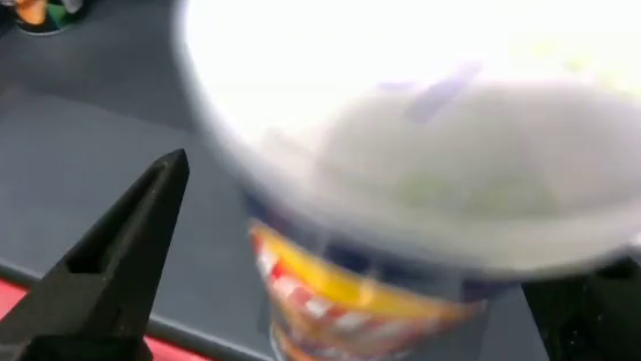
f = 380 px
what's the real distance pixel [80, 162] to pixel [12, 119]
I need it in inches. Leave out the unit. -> 3.1
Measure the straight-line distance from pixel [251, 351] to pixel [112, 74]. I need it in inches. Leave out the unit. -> 10.6
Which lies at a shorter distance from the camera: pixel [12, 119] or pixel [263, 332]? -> pixel [263, 332]
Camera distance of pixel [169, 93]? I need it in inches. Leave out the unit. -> 12.8
